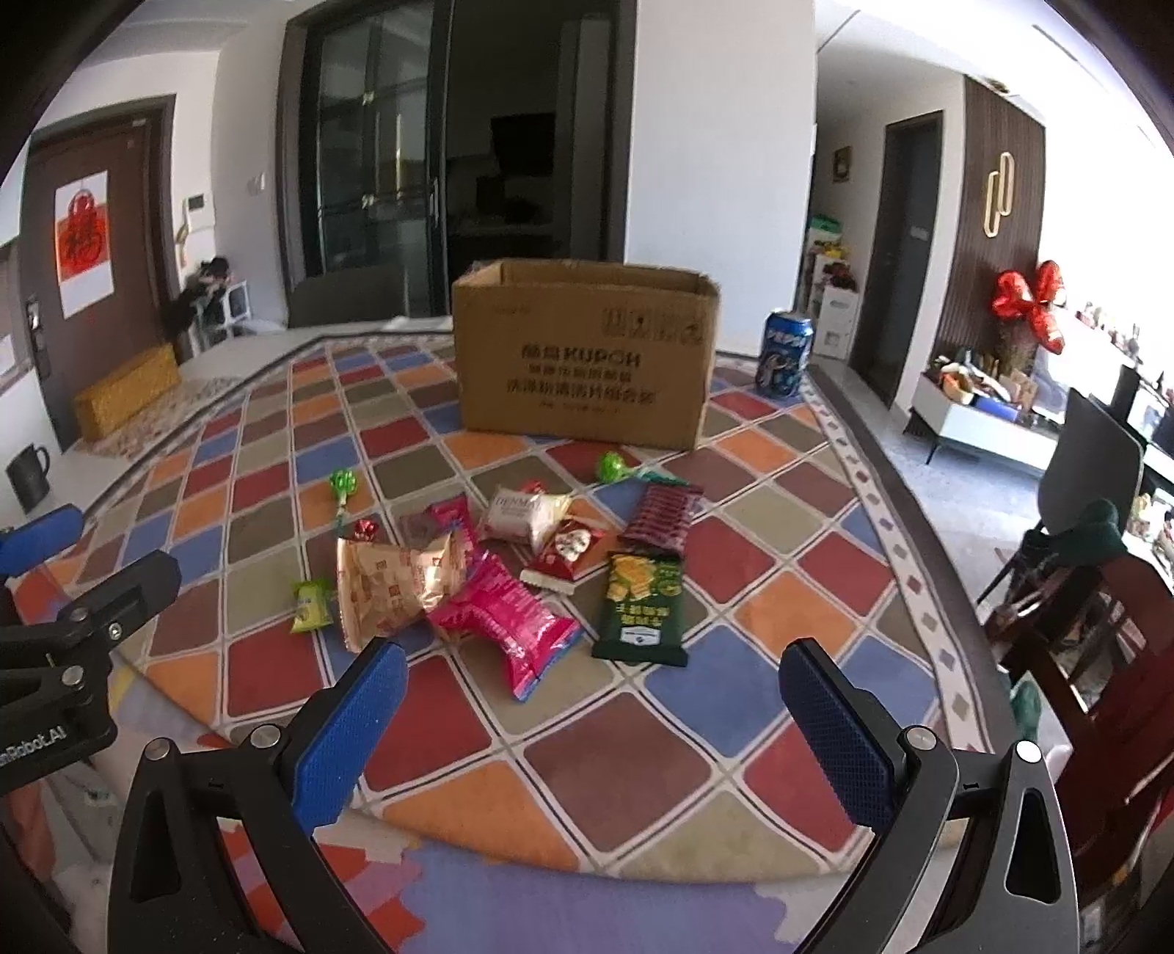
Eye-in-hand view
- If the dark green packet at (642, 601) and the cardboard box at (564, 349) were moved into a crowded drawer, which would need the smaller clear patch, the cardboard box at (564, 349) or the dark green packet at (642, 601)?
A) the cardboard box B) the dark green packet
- B
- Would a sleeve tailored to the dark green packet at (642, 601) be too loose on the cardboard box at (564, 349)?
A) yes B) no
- B
